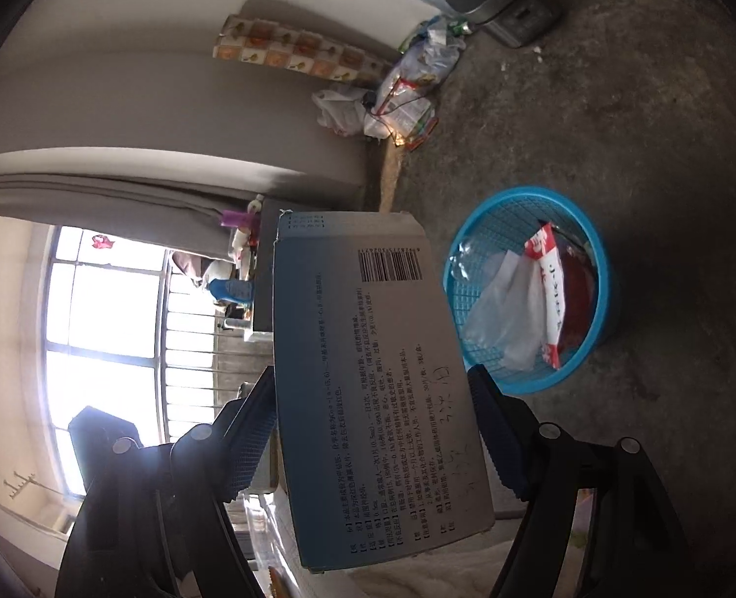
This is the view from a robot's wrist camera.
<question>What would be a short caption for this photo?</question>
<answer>Gripper holding a printed box indoors</answer>
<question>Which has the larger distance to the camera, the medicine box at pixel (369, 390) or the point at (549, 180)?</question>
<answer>Probably the point at (549, 180).</answer>
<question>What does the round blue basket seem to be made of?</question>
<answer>Plastic</answer>
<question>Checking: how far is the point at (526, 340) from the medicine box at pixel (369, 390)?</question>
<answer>I'd say 12.2 inches.</answer>
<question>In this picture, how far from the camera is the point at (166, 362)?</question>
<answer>The point at (166, 362) sits about 78.9 inches away.</answer>
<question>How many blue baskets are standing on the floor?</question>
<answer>One</answer>
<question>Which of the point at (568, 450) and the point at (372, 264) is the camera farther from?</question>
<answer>The point at (372, 264) is further away.</answer>
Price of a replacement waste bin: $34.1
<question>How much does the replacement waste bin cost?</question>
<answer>$34.1</answer>
